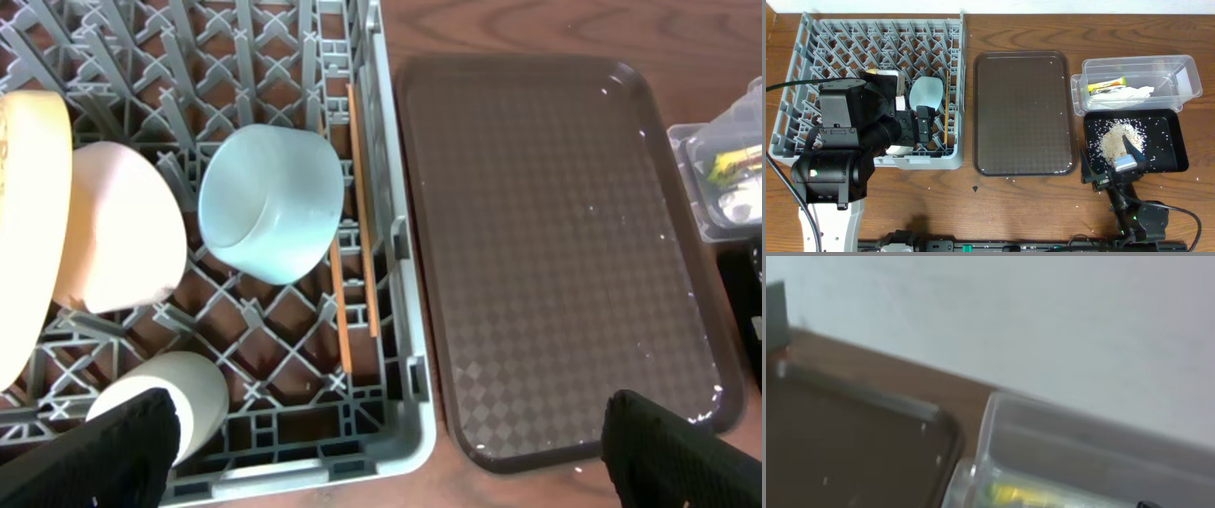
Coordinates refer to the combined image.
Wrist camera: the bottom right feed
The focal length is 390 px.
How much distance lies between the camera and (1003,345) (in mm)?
604

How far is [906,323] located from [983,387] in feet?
0.530

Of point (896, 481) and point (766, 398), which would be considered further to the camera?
point (766, 398)

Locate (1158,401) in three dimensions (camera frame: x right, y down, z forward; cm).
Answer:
(24.3, 2.8, 60.3)

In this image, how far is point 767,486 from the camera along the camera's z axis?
1.015 feet

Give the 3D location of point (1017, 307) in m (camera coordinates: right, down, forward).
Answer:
(0.038, -0.109, 0.581)

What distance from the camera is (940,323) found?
1.987 ft

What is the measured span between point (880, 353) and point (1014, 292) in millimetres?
239

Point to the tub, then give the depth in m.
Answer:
(1094, 467), 0.388 m

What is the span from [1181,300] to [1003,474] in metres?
0.356

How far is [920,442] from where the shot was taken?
43.1 centimetres

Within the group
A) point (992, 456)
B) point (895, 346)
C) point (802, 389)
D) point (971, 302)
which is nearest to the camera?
point (992, 456)

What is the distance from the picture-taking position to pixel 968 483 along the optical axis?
384mm

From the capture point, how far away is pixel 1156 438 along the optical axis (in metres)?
0.384

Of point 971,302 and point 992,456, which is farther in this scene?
point 971,302

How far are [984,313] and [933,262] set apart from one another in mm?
108

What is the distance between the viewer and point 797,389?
18.08 inches

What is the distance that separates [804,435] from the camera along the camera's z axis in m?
0.384
